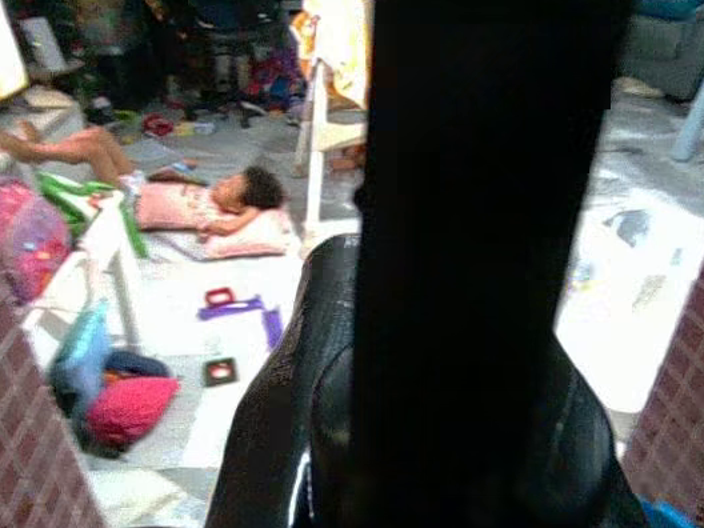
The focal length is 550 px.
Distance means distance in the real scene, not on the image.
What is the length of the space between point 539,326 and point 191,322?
4.361 ft

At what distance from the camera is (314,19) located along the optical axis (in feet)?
4.950

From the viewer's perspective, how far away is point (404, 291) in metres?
0.054

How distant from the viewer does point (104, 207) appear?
103.1cm

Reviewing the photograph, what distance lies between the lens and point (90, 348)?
1.070 metres

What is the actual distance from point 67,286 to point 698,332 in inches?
36.84

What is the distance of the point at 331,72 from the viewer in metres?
1.521

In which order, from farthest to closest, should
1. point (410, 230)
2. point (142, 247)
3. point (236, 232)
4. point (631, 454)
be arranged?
point (236, 232) → point (142, 247) → point (631, 454) → point (410, 230)

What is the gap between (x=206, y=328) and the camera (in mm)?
1295

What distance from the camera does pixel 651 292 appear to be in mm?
1200

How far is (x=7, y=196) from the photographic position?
83.2 cm

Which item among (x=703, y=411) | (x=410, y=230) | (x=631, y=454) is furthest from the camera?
(x=631, y=454)

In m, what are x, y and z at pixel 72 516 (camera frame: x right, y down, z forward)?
(-0.381, 0.344, 0.741)

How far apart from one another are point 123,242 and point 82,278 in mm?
198

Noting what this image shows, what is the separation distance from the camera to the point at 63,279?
33.59 inches

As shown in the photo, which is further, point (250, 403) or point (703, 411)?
point (703, 411)

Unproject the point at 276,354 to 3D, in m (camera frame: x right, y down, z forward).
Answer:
(-0.011, 0.013, 0.080)

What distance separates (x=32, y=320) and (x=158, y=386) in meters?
0.356

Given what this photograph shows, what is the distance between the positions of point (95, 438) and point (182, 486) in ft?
0.638

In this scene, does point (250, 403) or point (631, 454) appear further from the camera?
point (631, 454)

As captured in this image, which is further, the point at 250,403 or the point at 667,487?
the point at 667,487

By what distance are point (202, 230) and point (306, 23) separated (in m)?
0.667

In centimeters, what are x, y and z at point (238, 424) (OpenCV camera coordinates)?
(-1.5, 2.1, 7.2)
